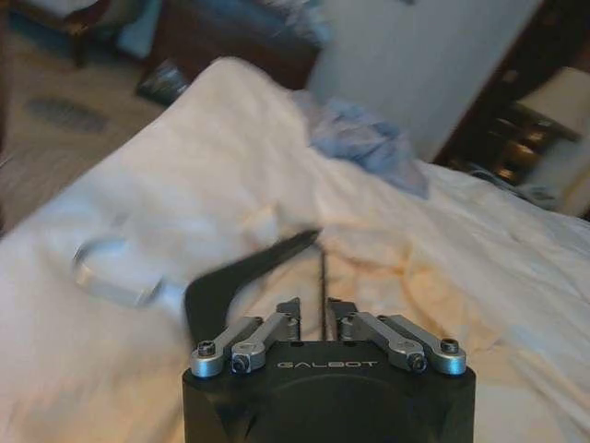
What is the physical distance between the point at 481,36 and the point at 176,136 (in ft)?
11.41

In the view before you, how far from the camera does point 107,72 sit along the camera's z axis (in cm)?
259.0

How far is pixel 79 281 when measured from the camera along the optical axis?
27.3 centimetres

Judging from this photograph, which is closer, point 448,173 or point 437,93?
point 448,173

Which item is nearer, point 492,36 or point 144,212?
point 144,212

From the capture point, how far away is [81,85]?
220.5 cm

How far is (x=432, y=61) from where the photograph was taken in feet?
10.56

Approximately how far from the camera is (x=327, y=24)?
2634 mm

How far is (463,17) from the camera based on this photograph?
306.2 centimetres

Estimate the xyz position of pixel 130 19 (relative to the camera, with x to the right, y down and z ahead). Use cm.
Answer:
(-125.5, -155.3, 271.2)

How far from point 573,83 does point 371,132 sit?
1859 millimetres

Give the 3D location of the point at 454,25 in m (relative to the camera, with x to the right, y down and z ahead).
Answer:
(1.350, -1.718, 3.086)

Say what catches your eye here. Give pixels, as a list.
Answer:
- hanger (244, 278)

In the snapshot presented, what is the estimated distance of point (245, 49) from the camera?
262.2 centimetres

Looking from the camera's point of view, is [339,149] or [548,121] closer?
[339,149]

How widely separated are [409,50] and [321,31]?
3.298ft

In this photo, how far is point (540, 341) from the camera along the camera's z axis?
1.883ft

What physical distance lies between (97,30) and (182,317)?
9.440 feet
